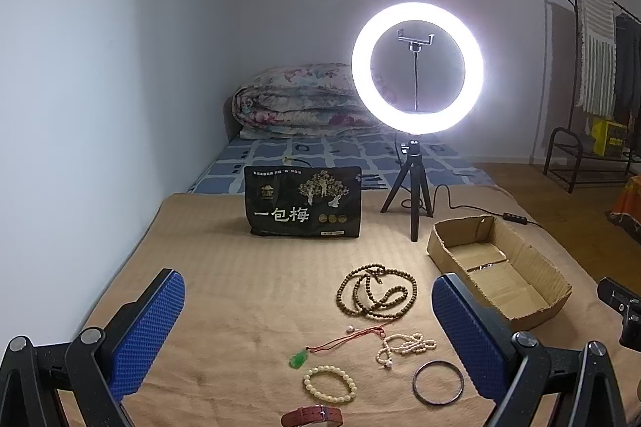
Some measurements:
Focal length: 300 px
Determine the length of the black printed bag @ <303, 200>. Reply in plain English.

I make the black printed bag @ <303, 200> about 23.2 centimetres.

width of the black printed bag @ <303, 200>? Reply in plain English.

14.4 centimetres or so.

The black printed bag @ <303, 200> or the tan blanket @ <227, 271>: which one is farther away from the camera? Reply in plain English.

The black printed bag sits farther back.

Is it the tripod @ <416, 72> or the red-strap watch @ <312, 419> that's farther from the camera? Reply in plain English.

It would be the tripod.

